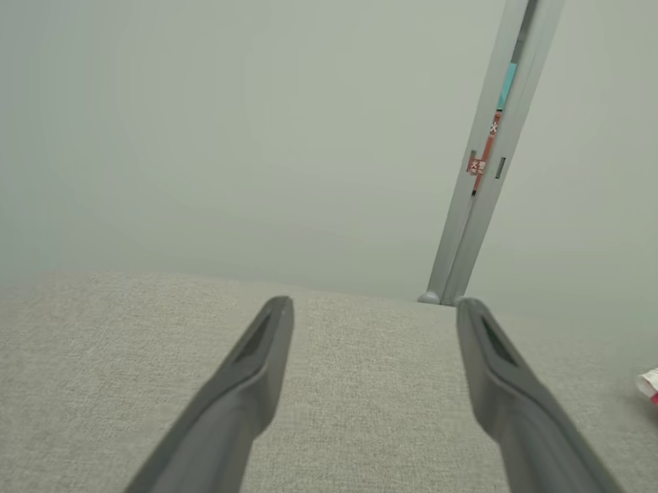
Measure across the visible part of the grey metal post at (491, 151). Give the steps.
True span ≈ 7.6 cm
Opposite edges: (467, 144), (511, 157)
Span in pixels = sqrt((511 - 467)^2 + (157 - 144)^2) = 46 px
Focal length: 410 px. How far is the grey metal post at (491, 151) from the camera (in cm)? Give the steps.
Distance from the camera = focal length * true span / span in pixels = 410 * 7.6 / 46 = 67.7 cm
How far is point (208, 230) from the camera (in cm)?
70.4
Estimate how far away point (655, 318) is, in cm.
81.4
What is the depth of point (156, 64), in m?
0.587
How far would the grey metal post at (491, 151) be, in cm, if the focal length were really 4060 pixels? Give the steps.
Distance from the camera = focal length * true span / span in pixels = 4060 * 7.6 / 46 = 670.8 cm
